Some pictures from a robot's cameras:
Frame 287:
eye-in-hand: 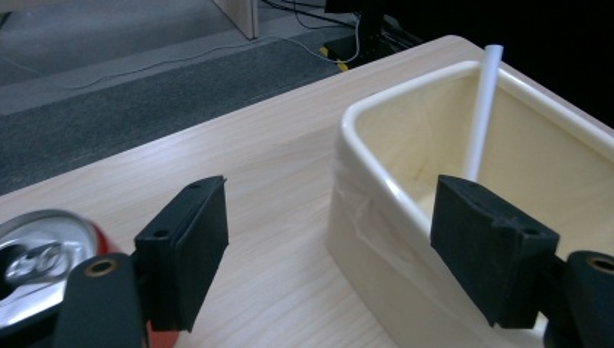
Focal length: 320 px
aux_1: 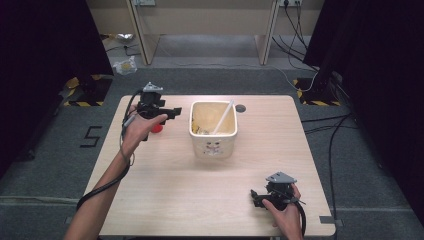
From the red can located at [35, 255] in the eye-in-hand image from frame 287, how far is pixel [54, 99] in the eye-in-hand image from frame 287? 1.519 m
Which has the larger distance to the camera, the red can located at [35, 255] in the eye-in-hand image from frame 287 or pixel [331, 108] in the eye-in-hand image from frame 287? Pixel [331, 108] in the eye-in-hand image from frame 287
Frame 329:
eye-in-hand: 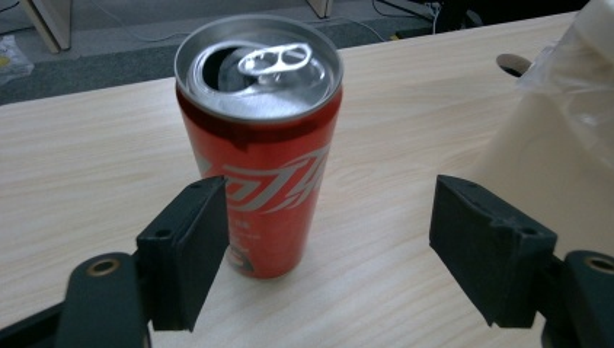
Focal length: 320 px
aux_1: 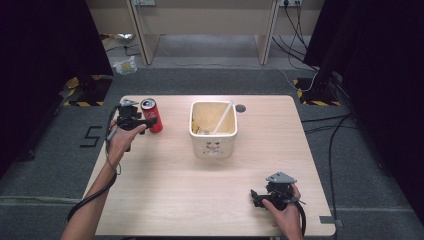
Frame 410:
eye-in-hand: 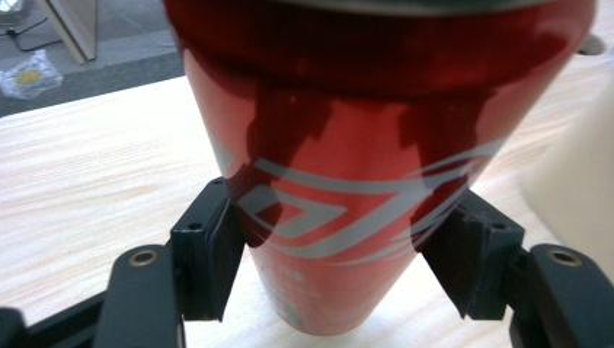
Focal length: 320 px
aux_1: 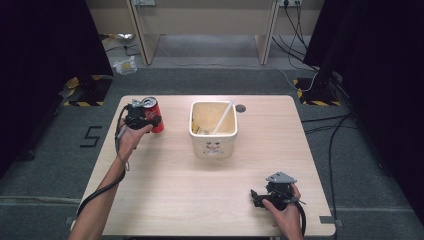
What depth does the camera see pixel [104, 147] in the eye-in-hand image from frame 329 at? 0.253 m
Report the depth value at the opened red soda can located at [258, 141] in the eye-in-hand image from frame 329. 0.096 m
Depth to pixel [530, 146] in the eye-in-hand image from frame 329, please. 0.190 m
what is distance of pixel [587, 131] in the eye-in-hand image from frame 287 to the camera 0.207 m
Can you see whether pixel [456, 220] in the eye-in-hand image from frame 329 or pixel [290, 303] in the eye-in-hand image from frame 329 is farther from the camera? Pixel [290, 303] in the eye-in-hand image from frame 329
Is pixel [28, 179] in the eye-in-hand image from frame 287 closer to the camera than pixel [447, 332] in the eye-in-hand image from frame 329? No
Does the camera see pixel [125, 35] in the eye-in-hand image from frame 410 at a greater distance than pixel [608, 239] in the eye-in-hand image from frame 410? Yes
